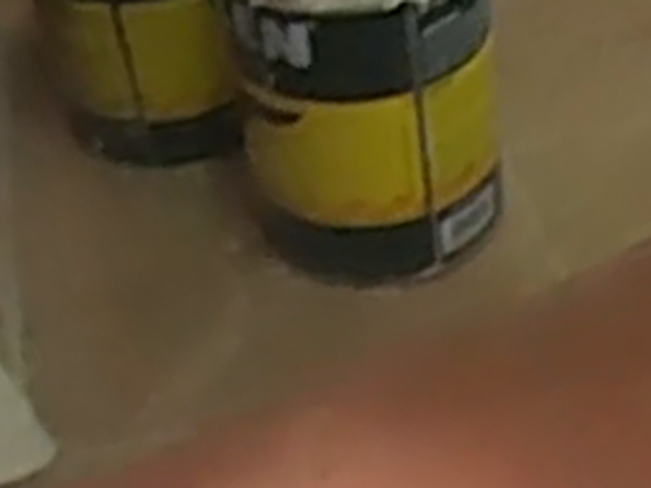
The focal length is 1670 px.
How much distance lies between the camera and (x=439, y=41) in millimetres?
954

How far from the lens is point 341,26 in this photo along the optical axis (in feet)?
3.05

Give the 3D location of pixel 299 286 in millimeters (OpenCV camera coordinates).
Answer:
(-16, 27, 1056)

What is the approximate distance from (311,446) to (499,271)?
36.68 inches

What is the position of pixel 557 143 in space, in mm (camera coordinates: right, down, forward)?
(155, -67, 1115)

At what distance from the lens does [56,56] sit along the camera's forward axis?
47.57 inches

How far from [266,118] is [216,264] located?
0.414ft

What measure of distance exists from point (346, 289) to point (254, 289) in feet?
0.19

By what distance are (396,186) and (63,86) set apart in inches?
12.28

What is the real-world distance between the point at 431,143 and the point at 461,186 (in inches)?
1.87

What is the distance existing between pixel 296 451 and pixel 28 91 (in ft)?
3.50

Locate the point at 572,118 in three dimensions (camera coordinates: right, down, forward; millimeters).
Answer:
(165, -84, 1114)

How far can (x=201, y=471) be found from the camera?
205 mm

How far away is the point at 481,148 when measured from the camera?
103.7 centimetres

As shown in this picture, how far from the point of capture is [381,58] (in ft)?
3.11

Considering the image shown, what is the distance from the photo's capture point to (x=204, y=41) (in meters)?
1.15

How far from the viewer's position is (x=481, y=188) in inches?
41.23

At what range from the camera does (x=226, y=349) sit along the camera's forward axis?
40.68 inches
